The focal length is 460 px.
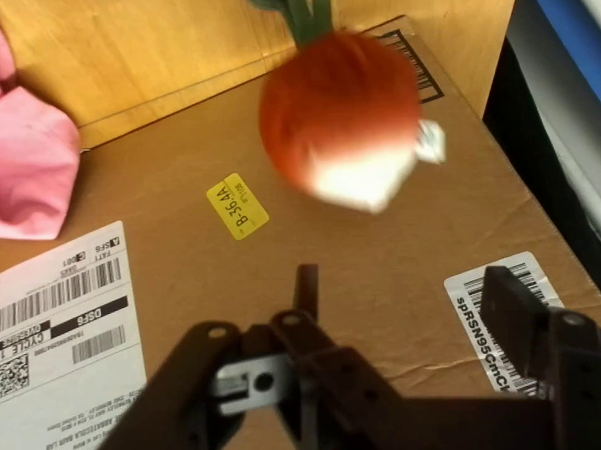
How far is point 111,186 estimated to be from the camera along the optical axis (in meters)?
0.336

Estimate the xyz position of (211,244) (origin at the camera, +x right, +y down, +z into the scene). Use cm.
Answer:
(-5.5, 1.2, 29.0)

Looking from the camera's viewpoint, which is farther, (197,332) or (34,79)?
(34,79)

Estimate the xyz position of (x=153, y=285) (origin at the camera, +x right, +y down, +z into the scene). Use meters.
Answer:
(-0.090, 0.037, 0.286)

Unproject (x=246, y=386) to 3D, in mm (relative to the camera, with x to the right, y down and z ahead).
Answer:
(-13, 40, 114)

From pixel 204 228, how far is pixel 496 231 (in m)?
0.176

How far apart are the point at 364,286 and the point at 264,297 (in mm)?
57

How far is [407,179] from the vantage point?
27.9cm

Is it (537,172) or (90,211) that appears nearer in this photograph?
(90,211)

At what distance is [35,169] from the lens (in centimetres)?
31.7

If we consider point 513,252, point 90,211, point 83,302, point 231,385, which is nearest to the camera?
point 231,385

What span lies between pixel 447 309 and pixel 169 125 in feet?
0.799

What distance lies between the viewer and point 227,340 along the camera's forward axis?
0.368ft

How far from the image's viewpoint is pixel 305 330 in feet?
0.386

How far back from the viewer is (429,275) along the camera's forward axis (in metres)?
0.246

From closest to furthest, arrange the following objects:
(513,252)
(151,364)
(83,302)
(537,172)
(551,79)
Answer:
(513,252)
(151,364)
(83,302)
(537,172)
(551,79)

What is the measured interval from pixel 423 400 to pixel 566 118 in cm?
105.7

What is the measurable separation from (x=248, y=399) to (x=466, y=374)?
0.462 feet

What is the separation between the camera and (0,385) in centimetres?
28.2

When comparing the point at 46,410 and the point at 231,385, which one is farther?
the point at 46,410

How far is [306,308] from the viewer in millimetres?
131

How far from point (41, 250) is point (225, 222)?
0.444ft

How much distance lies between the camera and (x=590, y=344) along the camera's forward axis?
0.350 feet
